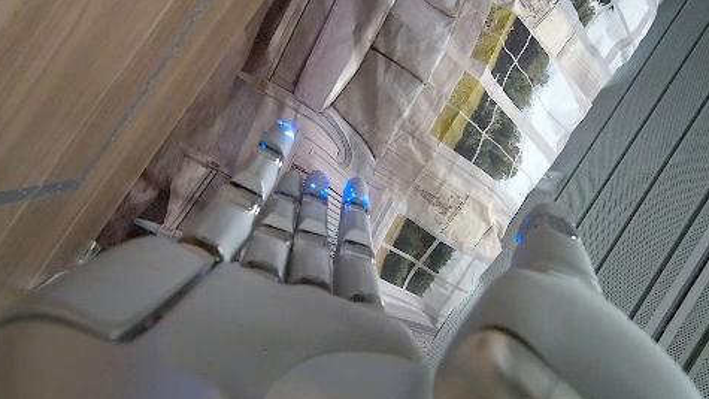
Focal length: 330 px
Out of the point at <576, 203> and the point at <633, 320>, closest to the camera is the point at <633, 320>.
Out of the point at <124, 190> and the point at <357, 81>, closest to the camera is the point at <124, 190>.
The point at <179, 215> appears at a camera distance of 707 millimeters.
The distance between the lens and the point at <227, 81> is 683 millimeters.
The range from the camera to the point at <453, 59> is 755 millimeters.
